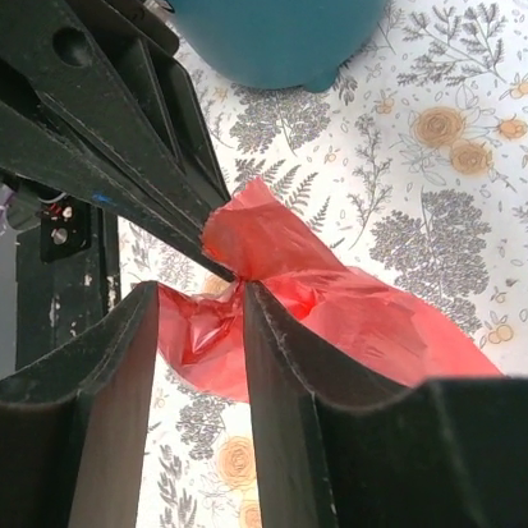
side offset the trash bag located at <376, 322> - Right by 5.9 cm.
